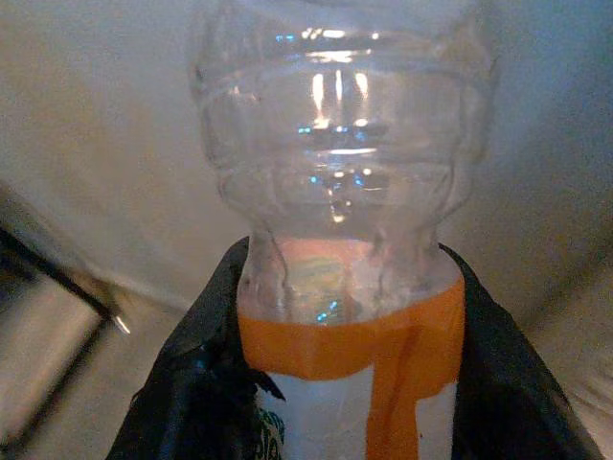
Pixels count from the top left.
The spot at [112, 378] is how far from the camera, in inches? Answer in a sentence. The estimated depth of the spot at [112, 378] from the camera is 32.9 inches.
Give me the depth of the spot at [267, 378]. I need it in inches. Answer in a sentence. From the viewpoint of this photo, the spot at [267, 378] is 2.4 inches away.
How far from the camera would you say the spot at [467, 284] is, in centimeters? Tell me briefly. The depth of the spot at [467, 284] is 7.0 centimeters.
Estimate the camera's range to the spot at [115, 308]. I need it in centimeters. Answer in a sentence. Along the camera's viewing axis, the spot at [115, 308] is 91.9 centimeters out.
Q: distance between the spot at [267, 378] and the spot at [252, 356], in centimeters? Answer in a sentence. The segment joining the spot at [267, 378] and the spot at [252, 356] has a length of 0.4 centimeters.
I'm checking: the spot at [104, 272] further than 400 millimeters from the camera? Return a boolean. true
